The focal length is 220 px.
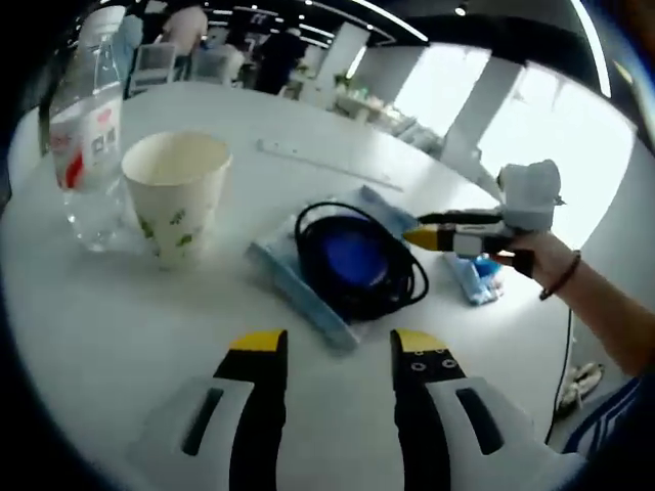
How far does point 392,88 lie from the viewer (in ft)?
12.13

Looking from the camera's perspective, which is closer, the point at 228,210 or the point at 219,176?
the point at 219,176

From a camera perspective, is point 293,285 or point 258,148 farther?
point 258,148

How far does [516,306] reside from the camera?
303 mm

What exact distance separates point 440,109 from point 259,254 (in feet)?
12.14

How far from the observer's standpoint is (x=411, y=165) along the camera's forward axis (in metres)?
0.66

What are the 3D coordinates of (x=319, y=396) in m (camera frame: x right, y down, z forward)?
(-0.010, 0.096, 0.108)

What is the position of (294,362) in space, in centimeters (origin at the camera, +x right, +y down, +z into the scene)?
(-2.6, 7.7, 11.9)

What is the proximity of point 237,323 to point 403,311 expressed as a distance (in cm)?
14.3

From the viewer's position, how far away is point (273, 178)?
256 millimetres

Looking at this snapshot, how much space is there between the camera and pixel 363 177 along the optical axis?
0.38 meters

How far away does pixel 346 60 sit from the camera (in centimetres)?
397.5

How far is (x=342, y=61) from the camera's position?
398.6cm

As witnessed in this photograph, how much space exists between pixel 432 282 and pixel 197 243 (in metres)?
0.24

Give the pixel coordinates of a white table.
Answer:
(91,338)

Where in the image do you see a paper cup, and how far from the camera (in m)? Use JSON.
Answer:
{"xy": [176, 194], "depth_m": 0.082}

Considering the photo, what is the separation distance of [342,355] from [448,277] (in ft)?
0.65

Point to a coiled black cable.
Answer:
(358, 256)

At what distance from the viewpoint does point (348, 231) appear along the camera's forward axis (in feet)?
0.63

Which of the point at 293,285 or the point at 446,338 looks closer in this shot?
the point at 293,285
